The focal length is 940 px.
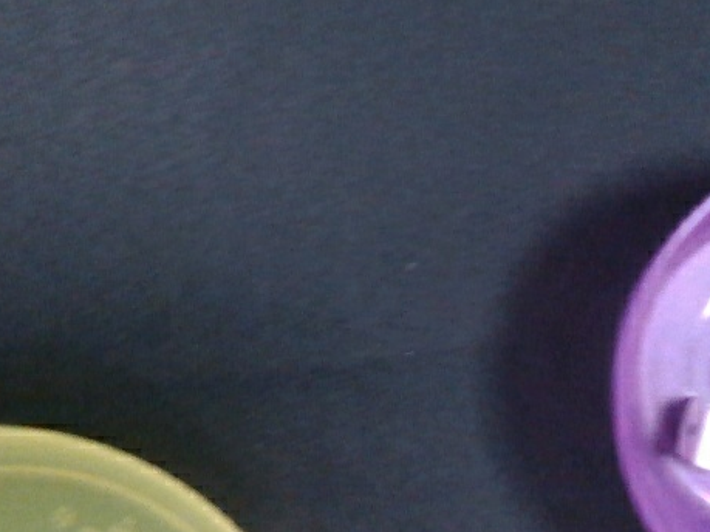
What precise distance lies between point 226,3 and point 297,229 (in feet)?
0.211

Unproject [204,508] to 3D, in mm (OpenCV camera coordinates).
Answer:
(-38, 61, 238)

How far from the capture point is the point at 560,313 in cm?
25.5

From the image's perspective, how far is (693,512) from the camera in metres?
0.248

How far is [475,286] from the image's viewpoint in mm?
255

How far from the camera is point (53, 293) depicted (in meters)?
0.258

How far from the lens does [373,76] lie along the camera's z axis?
254 millimetres

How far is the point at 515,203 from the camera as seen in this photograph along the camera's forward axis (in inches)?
10.02

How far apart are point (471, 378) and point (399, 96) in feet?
0.259

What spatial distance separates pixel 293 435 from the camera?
257 mm

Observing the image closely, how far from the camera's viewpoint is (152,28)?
0.836 feet

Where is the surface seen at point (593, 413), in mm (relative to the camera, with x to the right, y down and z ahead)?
(64, 40, 255)

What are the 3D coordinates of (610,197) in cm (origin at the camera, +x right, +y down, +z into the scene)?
(6.9, -1.9, 25.4)

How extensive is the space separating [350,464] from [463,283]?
5.8 cm

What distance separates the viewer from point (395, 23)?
0.254m

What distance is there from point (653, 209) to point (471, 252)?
5.0cm

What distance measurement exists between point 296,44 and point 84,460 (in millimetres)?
123

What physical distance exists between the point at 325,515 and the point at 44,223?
11.0 cm
